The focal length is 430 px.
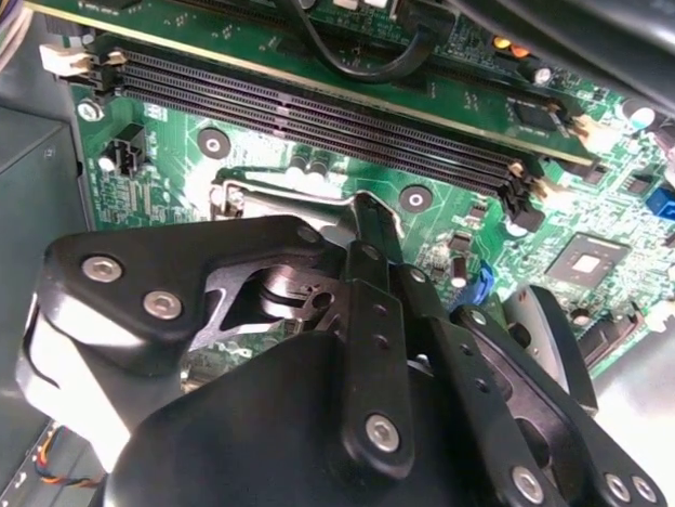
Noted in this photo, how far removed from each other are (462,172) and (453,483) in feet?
0.320

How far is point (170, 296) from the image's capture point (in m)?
0.074

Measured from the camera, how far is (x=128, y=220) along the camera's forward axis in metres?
0.179

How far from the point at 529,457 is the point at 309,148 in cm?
11.1

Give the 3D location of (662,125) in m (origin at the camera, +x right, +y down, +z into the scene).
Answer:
(0.096, -0.038, 0.125)

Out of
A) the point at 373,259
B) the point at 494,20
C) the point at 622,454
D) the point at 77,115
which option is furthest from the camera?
the point at 77,115

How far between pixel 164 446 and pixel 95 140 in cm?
13.6

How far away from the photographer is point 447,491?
6.7cm

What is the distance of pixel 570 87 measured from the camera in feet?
0.403

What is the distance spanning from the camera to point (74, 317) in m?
0.066

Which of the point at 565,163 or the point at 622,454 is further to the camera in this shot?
the point at 565,163

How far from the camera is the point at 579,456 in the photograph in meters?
0.084

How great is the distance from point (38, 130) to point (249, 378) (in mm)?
139

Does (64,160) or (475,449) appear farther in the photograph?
(64,160)

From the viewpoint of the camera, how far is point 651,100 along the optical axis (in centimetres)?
6.2

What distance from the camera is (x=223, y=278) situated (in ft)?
0.299

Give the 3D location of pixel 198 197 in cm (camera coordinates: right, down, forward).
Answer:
(-5.4, -2.2, 16.7)

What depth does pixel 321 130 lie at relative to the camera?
135mm

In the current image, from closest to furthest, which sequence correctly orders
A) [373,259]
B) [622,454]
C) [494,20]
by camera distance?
1. [494,20]
2. [622,454]
3. [373,259]

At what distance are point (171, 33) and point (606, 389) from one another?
23.6 cm

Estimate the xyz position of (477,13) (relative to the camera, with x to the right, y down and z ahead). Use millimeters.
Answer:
(22, -37, 65)

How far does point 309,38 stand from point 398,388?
7.6 cm

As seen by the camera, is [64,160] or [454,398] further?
[64,160]
